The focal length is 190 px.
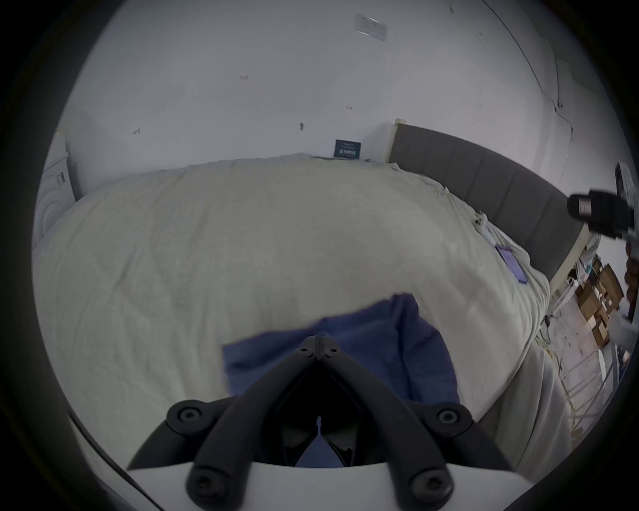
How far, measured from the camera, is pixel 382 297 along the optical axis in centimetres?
26.3

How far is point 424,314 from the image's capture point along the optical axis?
24.6cm

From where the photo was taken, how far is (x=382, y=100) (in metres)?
0.885

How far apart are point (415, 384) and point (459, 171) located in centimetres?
85.5

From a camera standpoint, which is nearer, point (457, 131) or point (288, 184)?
point (288, 184)

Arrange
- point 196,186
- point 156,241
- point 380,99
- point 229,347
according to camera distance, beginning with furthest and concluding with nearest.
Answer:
point 380,99 > point 196,186 > point 156,241 > point 229,347

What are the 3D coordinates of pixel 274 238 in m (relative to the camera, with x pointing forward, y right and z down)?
(0.328, -0.081, -0.032)

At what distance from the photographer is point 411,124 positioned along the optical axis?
3.391ft

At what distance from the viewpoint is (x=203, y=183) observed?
1.657ft

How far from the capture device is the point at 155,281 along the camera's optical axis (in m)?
0.212

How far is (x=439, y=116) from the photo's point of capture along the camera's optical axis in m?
1.011

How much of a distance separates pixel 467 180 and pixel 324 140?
0.803 meters

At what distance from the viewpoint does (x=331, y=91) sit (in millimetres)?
794

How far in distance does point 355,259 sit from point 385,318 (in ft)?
0.404

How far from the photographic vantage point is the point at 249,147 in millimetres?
881

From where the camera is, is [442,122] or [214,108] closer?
[214,108]

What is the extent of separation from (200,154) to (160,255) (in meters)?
0.870

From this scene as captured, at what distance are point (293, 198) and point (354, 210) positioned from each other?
156mm

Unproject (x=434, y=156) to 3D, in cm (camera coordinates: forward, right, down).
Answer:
(73.5, 56.2, -49.1)

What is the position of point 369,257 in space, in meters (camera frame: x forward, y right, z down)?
(0.326, 0.086, 0.002)

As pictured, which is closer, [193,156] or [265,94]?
[265,94]

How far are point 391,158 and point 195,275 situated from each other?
1.213m

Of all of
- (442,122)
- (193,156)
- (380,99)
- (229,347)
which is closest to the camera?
(229,347)
